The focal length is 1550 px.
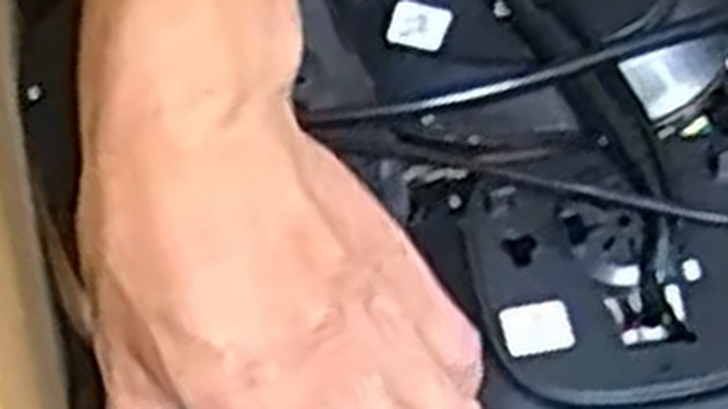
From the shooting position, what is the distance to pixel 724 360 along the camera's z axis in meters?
0.505

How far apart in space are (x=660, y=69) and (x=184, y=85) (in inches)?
7.80

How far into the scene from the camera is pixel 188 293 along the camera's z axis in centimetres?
40.6

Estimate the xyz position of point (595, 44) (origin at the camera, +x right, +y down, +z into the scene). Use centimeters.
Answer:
(7.9, -5.5, 52.7)

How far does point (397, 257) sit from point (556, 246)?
0.085m

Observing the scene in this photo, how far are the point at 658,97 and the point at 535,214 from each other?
0.197 ft

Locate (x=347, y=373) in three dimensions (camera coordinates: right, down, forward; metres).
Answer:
(-0.004, 0.045, 0.420)

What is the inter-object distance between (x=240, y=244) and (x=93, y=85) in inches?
2.23

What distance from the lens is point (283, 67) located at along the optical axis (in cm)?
41.3

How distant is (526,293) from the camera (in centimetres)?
50.5

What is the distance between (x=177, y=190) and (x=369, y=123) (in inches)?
5.82

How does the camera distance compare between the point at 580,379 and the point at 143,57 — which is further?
the point at 580,379

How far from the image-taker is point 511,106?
539mm

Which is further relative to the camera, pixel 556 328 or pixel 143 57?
pixel 556 328

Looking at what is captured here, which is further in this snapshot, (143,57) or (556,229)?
(556,229)

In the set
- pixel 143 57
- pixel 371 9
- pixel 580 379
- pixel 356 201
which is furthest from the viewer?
pixel 371 9

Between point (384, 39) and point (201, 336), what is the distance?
0.585 feet

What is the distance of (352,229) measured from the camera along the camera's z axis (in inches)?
17.04

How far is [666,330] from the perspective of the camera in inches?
20.41

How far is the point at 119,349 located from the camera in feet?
1.418

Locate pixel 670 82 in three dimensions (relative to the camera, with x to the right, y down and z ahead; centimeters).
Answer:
(10.4, -4.1, 52.8)

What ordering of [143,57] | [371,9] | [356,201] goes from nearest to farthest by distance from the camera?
[143,57] < [356,201] < [371,9]

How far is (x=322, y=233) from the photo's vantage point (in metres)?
0.422
